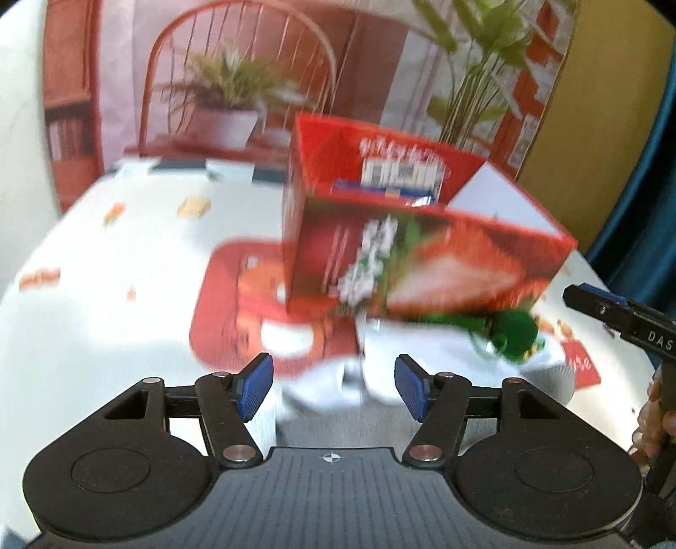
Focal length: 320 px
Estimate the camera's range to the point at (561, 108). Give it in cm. 51.5
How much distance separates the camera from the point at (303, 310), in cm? 28.1
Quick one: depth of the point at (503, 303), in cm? 31.5
